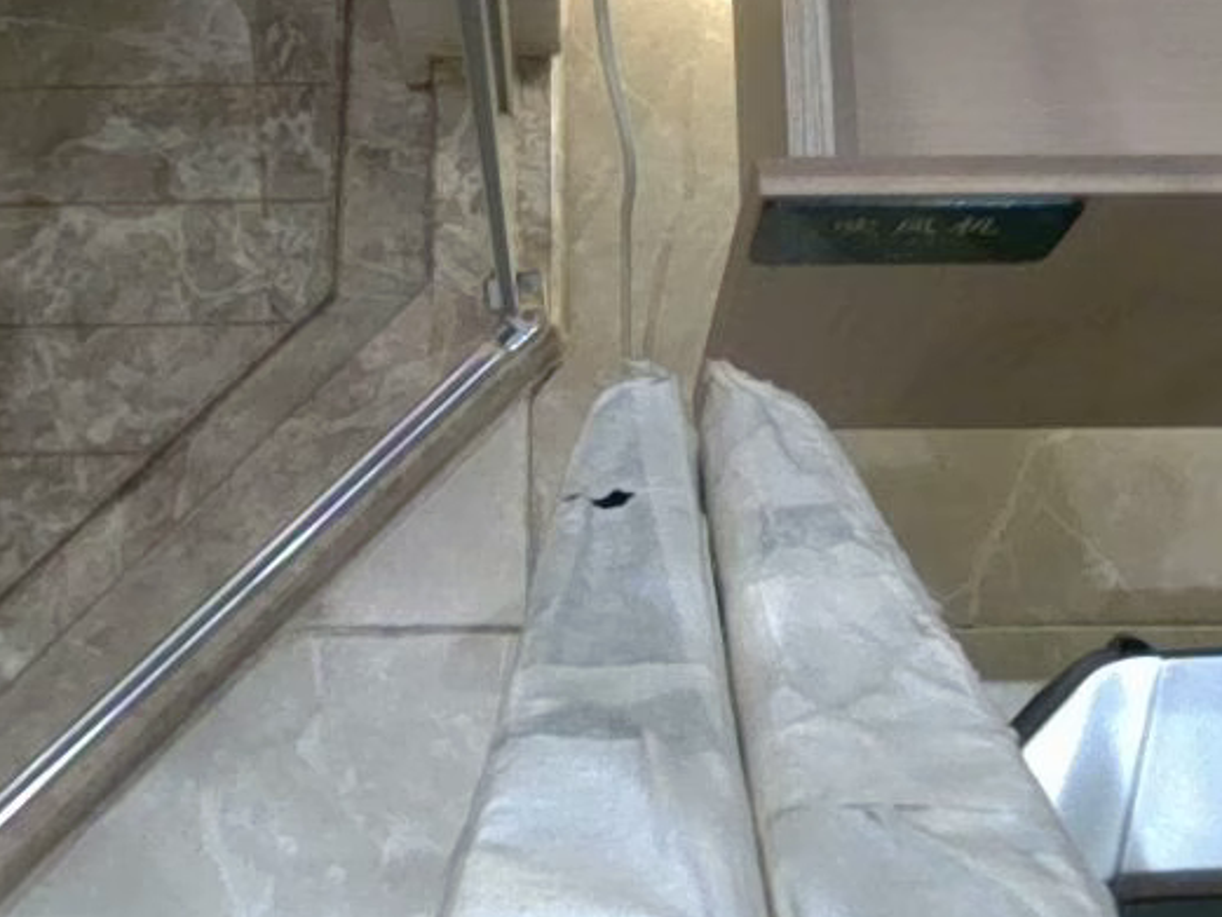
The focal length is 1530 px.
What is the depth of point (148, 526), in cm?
82.5
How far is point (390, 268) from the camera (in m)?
0.867
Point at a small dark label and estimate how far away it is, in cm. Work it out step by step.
Pixel: (915, 231)
Edges: (754, 231), (1070, 231)
Size in the image = 1070 - 754 = 316 px
Physical size ≈ 9.7 cm
Distance from the camera = focal length · physical size / size in the image = 1530 · 9.7 / 316 = 47.0 cm
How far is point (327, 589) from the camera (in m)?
0.833
